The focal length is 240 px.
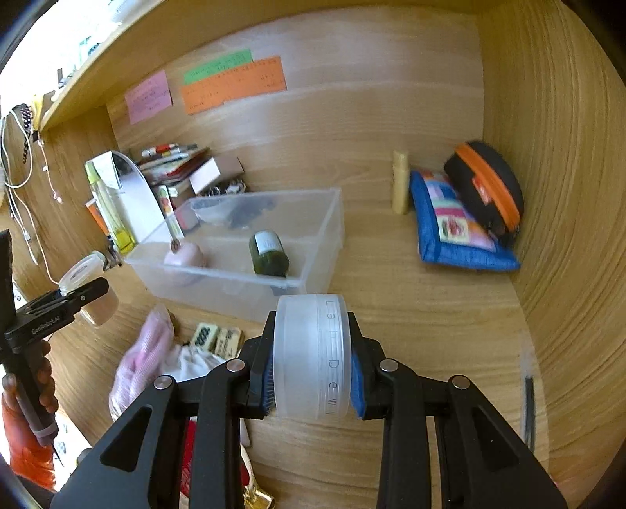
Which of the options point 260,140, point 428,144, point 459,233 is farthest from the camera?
point 260,140

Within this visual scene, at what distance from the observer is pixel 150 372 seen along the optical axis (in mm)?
152

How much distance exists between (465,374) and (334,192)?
0.246m

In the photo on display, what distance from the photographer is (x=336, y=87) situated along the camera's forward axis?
30.0cm

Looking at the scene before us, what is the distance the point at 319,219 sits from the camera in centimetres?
32.0

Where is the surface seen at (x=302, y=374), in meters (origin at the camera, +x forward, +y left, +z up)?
(0.088, 0.003, -0.045)

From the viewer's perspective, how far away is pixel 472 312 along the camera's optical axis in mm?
210

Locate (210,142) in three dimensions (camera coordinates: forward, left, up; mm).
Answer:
(400, 190, 227)

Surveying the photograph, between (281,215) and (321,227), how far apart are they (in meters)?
0.123

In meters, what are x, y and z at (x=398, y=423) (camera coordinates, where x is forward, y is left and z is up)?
(0.050, -0.024, -0.043)

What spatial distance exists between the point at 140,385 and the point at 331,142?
40.6 centimetres

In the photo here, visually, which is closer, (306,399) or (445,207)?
(306,399)

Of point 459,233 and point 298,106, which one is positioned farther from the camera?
point 298,106

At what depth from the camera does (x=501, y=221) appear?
19.6 centimetres

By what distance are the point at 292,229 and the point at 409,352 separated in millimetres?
226

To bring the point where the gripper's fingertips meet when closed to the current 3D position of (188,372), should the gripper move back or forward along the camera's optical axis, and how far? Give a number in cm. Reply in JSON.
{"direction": "forward", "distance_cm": 3.6}

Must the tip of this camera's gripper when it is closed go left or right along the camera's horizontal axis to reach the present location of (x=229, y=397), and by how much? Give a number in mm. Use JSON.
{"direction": "left", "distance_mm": 25}

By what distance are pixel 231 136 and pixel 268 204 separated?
0.185m

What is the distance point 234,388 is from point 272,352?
23 mm

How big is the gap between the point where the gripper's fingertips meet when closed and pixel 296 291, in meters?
0.055

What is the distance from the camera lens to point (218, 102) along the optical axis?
13.54 inches

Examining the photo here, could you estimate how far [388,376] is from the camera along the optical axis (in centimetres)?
7.1

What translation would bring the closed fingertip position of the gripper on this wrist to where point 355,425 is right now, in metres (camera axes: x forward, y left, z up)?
(0.025, -0.035, -0.091)

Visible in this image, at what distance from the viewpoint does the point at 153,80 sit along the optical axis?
31.2 centimetres

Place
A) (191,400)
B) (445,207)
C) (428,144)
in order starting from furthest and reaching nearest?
1. (428,144)
2. (445,207)
3. (191,400)

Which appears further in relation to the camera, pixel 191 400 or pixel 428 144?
pixel 428 144

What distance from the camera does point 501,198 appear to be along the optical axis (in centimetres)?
18.9
